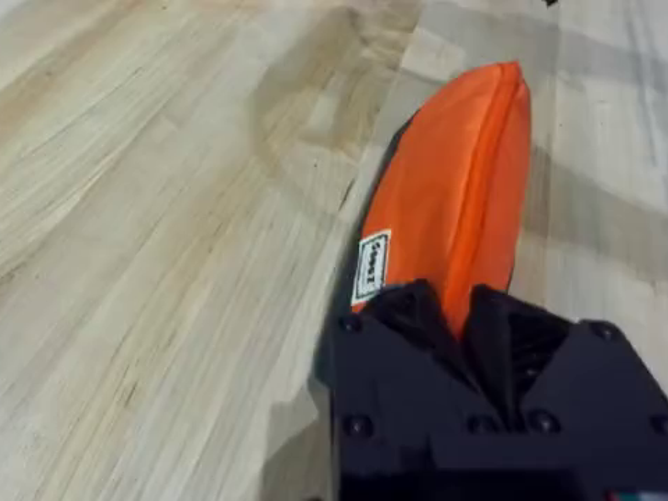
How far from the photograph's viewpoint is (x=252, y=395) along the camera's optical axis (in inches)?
9.38

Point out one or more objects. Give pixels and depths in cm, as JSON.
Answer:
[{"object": "bag", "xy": [464, 181], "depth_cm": 20.5}]

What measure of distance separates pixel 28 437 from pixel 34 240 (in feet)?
0.34

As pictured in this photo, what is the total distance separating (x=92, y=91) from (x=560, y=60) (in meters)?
0.41

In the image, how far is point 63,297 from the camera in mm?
246

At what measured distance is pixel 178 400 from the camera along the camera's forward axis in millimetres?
229

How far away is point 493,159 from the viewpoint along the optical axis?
210mm

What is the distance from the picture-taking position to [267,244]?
0.958ft

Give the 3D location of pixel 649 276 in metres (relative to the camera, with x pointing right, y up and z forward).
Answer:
(0.210, -0.017, 0.344)

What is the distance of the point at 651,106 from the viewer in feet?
1.57

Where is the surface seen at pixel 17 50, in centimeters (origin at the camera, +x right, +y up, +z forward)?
(-21.6, 13.6, 34.1)

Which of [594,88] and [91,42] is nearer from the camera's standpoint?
[91,42]

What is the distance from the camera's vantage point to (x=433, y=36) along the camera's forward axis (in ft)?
1.53

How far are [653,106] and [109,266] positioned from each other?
1.597ft

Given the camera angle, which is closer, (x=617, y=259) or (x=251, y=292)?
(x=251, y=292)

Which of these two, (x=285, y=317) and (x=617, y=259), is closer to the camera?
(x=285, y=317)

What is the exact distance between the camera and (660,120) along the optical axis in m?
0.47

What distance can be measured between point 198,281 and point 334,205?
10.1 centimetres
